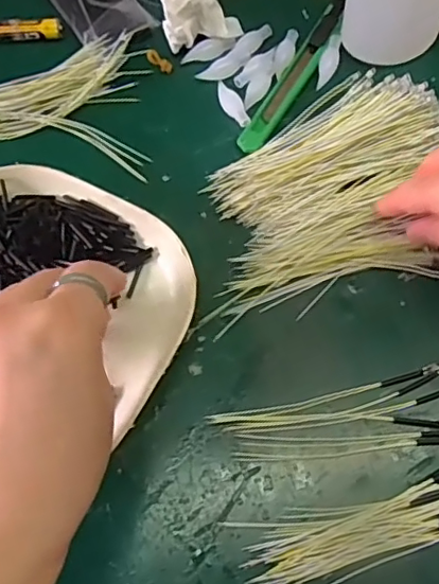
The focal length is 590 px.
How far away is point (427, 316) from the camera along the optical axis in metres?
0.277

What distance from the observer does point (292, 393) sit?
0.268m

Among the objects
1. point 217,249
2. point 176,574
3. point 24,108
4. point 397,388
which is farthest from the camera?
point 24,108

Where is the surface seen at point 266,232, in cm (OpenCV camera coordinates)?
(2.4, -2.9, 29.3)

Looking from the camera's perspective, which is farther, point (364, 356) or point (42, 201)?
point (42, 201)

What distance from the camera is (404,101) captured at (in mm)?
305

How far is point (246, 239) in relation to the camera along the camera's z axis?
0.298m

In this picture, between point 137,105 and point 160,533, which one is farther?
point 137,105

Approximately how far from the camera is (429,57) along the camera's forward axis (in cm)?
34.3

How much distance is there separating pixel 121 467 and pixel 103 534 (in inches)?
1.09

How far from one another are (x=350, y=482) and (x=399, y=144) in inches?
6.72

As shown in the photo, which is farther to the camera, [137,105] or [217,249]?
[137,105]

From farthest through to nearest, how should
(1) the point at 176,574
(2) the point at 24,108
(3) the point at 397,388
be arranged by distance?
(2) the point at 24,108 → (3) the point at 397,388 → (1) the point at 176,574

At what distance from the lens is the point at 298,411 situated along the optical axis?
10.42 inches

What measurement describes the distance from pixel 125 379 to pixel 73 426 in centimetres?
7.3

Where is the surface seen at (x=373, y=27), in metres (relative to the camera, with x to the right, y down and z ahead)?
(0.084, -0.144, 0.322)

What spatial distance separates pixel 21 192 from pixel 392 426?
8.40 inches

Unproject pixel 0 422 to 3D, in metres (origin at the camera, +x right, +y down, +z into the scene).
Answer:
(-0.069, 0.042, 0.191)

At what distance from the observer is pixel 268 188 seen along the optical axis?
291 mm

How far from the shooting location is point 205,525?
9.77 inches

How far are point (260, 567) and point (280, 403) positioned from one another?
2.71 inches

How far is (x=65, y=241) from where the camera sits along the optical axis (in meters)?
0.292

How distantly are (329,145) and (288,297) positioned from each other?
81mm
